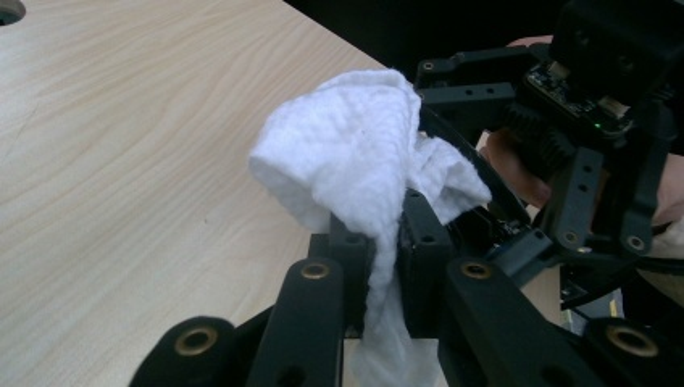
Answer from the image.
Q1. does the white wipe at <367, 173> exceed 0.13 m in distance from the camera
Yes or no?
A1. no

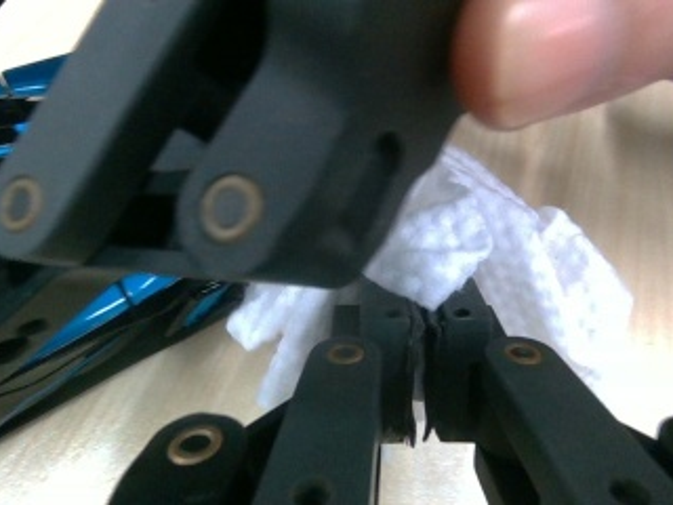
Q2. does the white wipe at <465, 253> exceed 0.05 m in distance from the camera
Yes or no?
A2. yes

